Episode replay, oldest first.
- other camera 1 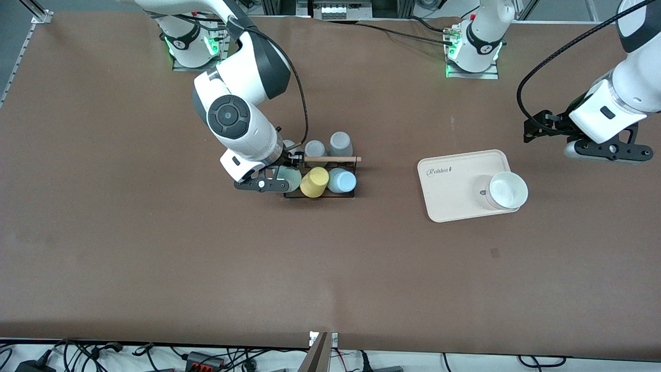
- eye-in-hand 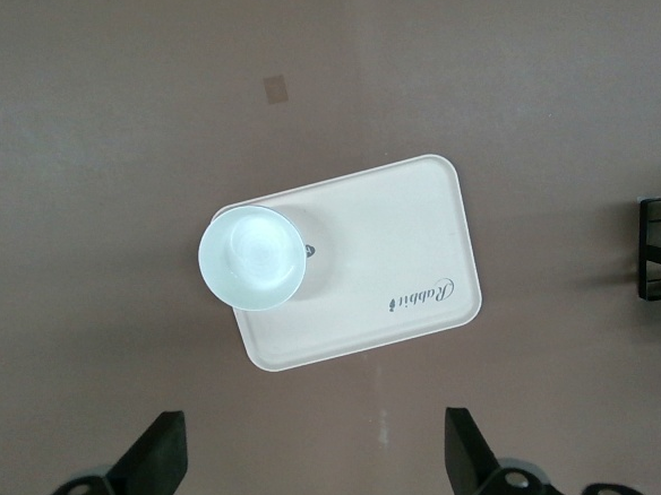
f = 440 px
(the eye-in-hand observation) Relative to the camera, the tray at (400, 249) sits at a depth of 21 inches.
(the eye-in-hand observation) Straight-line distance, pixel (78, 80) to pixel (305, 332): 16 inches.
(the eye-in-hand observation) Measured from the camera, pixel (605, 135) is 20 inches away.
